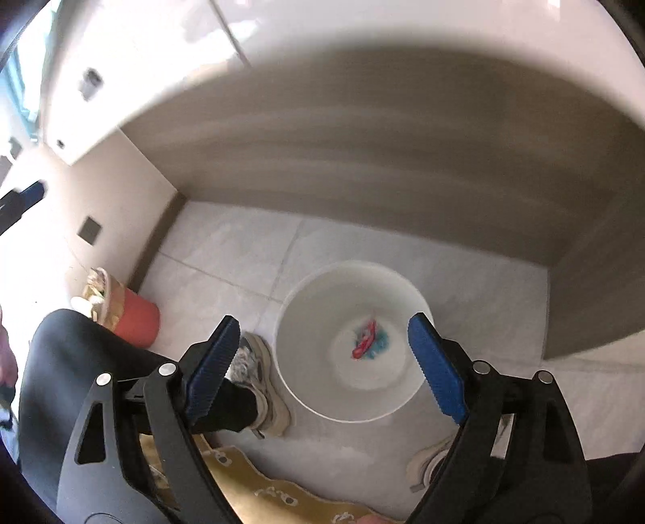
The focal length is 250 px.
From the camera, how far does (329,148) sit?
479mm

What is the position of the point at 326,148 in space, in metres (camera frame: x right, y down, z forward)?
(0.005, -0.220, 0.482)

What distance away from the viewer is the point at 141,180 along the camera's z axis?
81.8cm

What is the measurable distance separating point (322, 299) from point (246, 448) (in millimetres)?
510

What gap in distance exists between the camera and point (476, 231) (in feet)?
1.726

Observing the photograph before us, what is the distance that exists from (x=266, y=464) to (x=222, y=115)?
35.11 inches

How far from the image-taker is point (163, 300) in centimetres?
82.2

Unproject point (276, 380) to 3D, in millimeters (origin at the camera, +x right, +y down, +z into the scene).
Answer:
(-125, 331, 588)

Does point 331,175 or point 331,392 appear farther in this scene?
point 331,175

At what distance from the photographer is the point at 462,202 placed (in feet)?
1.523

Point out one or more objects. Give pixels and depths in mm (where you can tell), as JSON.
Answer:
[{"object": "blue wrapper", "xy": [381, 346], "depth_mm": 525}, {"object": "white bin", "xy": [306, 318], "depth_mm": 443}, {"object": "red tub", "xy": [135, 322], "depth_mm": 640}, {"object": "dark wood wall", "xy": [383, 153], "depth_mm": 439}, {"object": "yellow mat", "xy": [258, 484]}]

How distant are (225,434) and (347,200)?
2.482 feet

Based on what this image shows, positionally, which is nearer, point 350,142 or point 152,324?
point 350,142

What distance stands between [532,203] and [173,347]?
1.098m

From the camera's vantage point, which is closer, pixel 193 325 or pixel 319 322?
pixel 319 322

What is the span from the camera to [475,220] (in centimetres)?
49.3

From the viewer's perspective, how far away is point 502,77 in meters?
0.199

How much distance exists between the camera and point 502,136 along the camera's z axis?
0.927 feet
